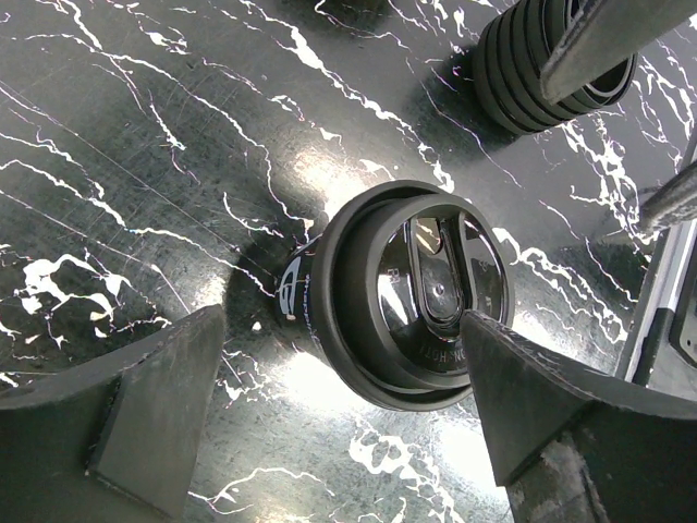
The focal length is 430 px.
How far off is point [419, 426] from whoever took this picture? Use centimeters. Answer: 27.4 cm.
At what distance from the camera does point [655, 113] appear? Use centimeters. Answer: 42.9 cm.
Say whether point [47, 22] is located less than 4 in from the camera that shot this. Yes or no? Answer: No.
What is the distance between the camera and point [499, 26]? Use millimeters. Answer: 285 mm.
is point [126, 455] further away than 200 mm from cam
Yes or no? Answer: No.
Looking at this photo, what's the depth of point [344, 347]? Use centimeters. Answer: 14.1 cm.
